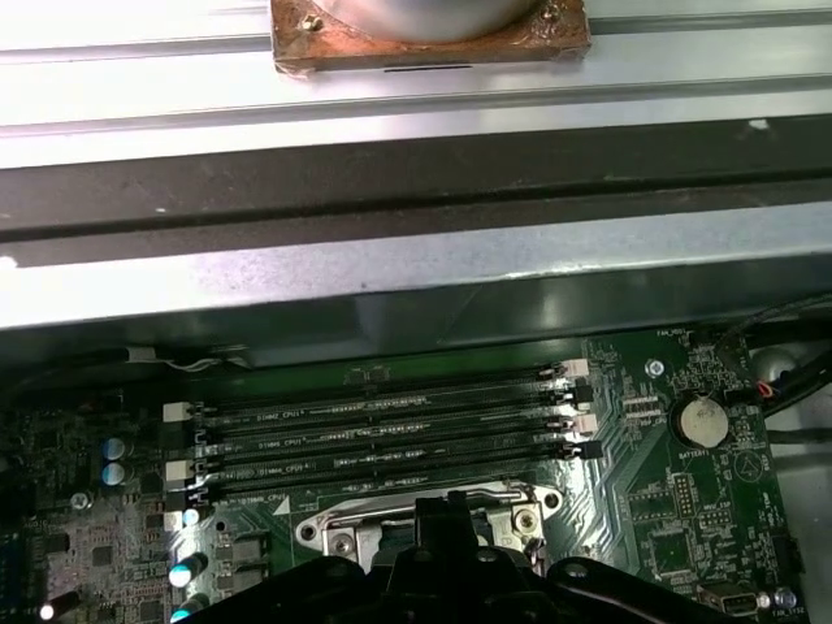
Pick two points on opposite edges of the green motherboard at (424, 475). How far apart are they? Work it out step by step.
True size ≈ 29.4 cm
Edges: (27, 476), (775, 475)
Size in the image = sqrt((775 - 27)^2 + (476 - 475)^2) = 748 px
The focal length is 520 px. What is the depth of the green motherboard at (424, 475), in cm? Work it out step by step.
Depth = focal length * true size / size in the image = 520 * 29.4 / 748 = 20.4 cm
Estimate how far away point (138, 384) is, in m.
0.196
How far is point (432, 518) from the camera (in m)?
0.132
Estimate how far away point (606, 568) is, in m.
0.107
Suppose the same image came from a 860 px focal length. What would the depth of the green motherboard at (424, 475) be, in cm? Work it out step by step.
Depth = focal length * true size / size in the image = 860 * 29.4 / 748 = 33.8 cm
